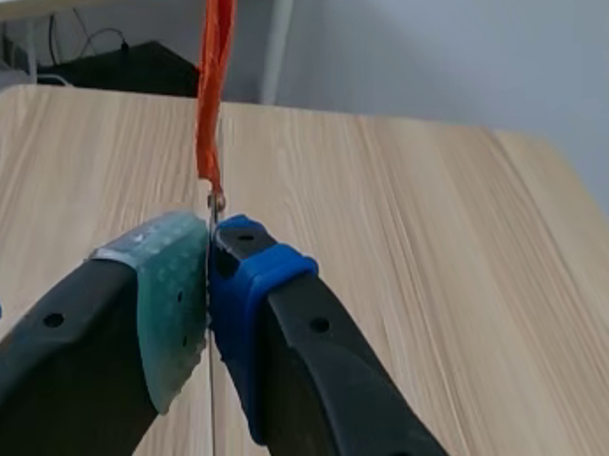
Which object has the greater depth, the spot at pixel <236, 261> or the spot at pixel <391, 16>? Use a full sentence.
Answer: Checking the spot at pixel <236, 261> against the spot at pixel <391, 16>, the farther from the camera turns out to be the spot at pixel <391, 16>.
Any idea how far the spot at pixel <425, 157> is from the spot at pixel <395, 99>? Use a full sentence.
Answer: In the real scene, the spot at pixel <425, 157> and the spot at pixel <395, 99> are separated by 0.506 m, point to point.
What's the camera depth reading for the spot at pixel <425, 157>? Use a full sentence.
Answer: The camera is separated from the spot at pixel <425, 157> by 0.722 m.
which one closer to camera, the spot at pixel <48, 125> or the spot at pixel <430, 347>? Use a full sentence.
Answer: Measured from the camera, the closer of the spot at pixel <48, 125> and the spot at pixel <430, 347> is the spot at pixel <430, 347>.
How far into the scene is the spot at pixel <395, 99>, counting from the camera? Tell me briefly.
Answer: The depth of the spot at pixel <395, 99> is 1.204 m.
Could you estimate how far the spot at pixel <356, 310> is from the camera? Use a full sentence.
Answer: By my estimate, the spot at pixel <356, 310> is 0.531 m from the camera.
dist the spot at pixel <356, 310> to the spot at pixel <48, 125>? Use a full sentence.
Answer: A string stretched from the spot at pixel <356, 310> to the spot at pixel <48, 125> would measure 0.354 m.
